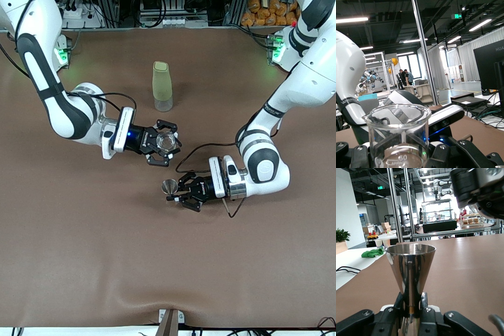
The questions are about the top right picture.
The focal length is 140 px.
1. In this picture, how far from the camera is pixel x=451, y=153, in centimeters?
Pixel x=451, y=153 sits about 10.5 centimeters away.
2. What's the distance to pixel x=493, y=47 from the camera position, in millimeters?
About 879 millimeters.
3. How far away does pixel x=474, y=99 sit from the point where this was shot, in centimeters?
Maybe 114.7 centimeters.
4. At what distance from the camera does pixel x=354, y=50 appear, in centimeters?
That's 40.3 centimeters.
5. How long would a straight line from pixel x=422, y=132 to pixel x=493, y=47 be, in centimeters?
Around 94.1 centimeters, point to point.
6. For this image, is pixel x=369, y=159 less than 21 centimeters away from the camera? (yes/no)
Yes
